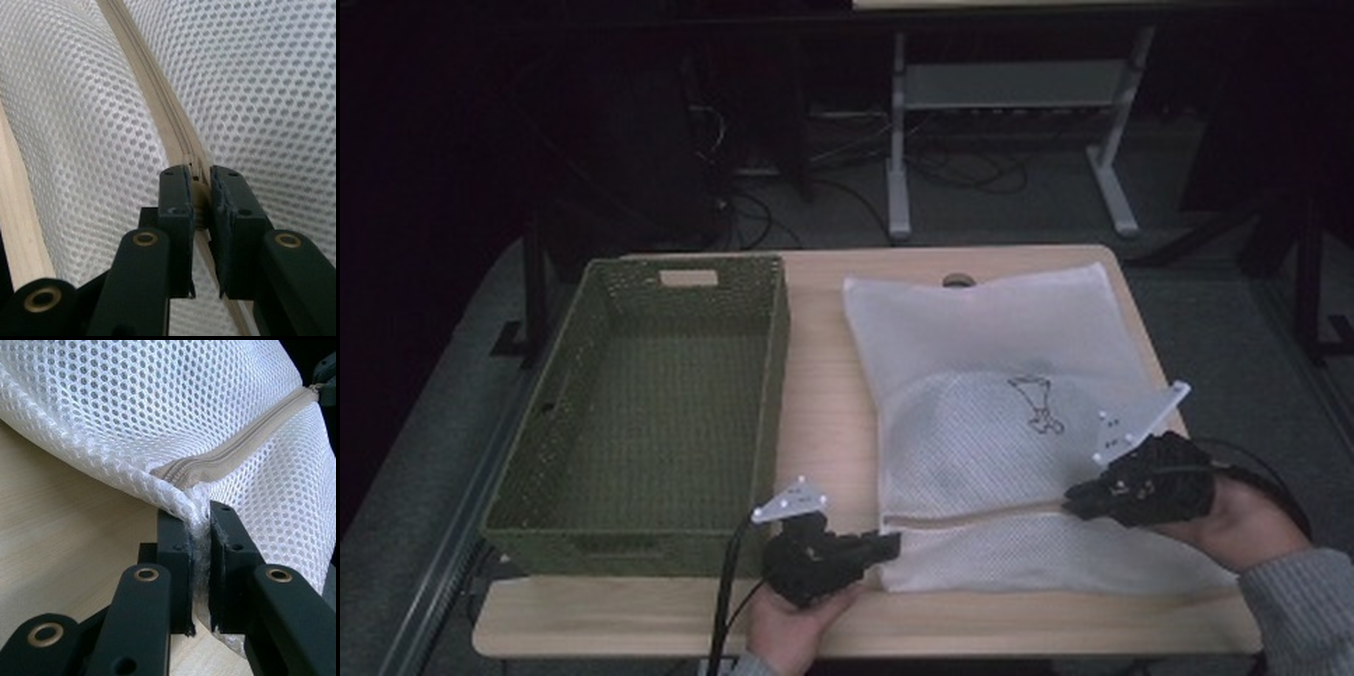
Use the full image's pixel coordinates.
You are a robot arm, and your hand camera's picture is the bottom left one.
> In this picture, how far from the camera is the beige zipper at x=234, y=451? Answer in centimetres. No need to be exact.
Maybe 17 cm.
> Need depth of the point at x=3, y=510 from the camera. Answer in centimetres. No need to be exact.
13 cm, roughly.
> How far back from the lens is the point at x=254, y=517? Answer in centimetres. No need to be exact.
Depth: 15 cm.
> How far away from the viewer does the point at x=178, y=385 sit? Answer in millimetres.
About 161 mm.
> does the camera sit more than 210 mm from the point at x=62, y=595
Nope
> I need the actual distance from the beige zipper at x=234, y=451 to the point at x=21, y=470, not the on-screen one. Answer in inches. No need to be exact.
About 4 in apart.
